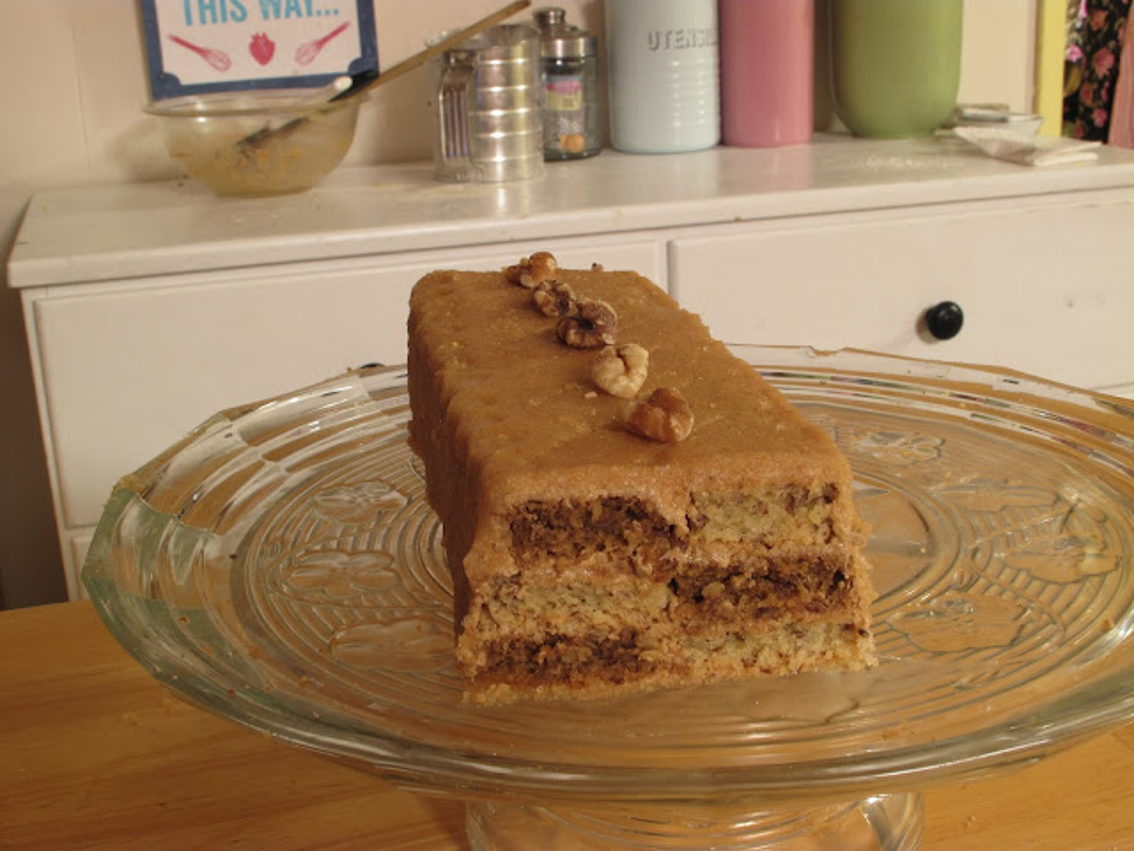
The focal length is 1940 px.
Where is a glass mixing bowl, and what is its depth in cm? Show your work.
Position in the image: (257, 139)
Endpoints: (162, 133), (351, 140)
Apparent span = √((351 − 162)² + (140 − 133)²) = 189 px
True span ≈ 19.0 cm
Depth = focal length × true span / apparent span = 1940 × 19.0 / 189 = 195.0 cm
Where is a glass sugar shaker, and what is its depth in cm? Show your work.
Position in the image: (567, 87)
Endpoints: (560, 9), (576, 158)
Apparent span = √((576 − 560)² + (158 − 9)²) = 150 px
True span ≈ 16.2 cm
Depth = focal length × true span / apparent span = 1940 × 16.2 / 150 = 209.5 cm
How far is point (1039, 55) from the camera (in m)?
2.317
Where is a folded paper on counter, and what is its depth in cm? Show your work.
Position in the image: (1028, 146)
Endpoints: (954, 132), (1097, 155)
Apparent span = √((1097 − 954)² + (155 − 132)²) = 145 px
True span ≈ 15.1 cm
Depth = focal length × true span / apparent span = 1940 × 15.1 / 145 = 202.0 cm
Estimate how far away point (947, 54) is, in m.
2.148
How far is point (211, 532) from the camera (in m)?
1.254
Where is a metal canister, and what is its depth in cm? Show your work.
Position in the image: (489, 109)
Endpoints: (481, 181), (498, 25)
Apparent span = √((498 − 481)² + (181 − 25)²) = 157 px
True span ≈ 16.1 cm
Depth = focal length × true span / apparent span = 1940 × 16.1 / 157 = 198.9 cm
